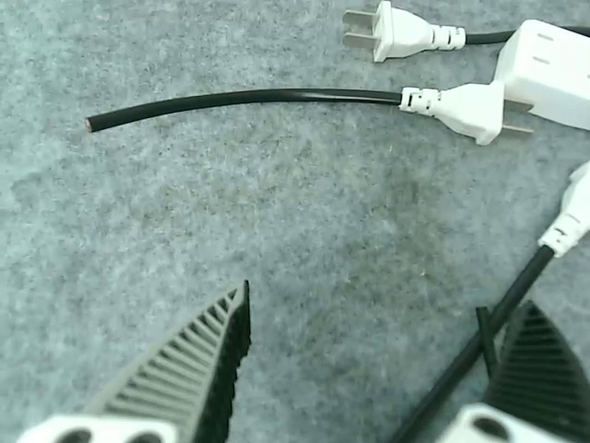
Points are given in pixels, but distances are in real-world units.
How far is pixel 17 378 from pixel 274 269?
0.312 feet

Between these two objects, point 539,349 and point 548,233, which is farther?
point 548,233

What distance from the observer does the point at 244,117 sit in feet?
0.572

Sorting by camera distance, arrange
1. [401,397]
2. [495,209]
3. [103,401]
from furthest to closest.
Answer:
[495,209] > [401,397] > [103,401]

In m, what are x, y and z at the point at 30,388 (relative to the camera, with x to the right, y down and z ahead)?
(-0.089, 0.056, 0.141)

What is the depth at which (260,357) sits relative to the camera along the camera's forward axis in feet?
0.477

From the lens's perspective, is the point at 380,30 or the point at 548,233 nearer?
the point at 548,233

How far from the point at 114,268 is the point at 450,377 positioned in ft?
0.411

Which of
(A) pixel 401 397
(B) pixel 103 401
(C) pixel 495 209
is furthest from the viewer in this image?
(C) pixel 495 209

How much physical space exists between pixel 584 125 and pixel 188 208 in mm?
164

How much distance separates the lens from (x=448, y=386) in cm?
14.3

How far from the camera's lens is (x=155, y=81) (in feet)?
0.586

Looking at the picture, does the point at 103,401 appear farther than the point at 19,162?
No

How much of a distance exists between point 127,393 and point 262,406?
2.73 inches

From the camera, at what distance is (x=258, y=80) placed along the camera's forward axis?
0.180 meters

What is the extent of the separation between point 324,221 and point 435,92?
0.068 metres

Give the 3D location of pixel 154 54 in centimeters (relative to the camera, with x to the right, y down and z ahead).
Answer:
(-6.1, -7.3, 18.3)

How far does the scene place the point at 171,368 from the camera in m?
0.088

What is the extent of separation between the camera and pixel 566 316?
0.498ft

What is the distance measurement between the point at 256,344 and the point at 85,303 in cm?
6.3

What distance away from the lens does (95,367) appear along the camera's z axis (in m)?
0.143

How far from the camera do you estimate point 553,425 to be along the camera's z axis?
0.241 feet

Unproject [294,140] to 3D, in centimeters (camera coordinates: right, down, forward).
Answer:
(0.1, -3.3, 17.1)
